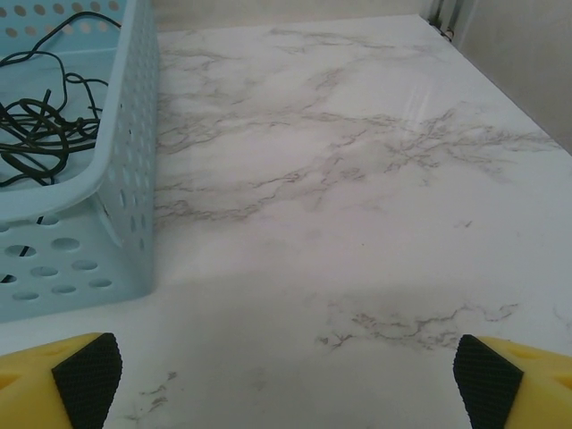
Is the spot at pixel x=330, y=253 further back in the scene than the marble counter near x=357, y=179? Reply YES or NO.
NO

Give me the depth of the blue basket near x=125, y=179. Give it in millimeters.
139

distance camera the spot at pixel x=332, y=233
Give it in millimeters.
196

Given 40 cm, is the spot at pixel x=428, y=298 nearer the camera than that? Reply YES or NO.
YES

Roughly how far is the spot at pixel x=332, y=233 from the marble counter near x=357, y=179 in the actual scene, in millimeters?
47

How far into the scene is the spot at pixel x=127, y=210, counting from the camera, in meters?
0.140

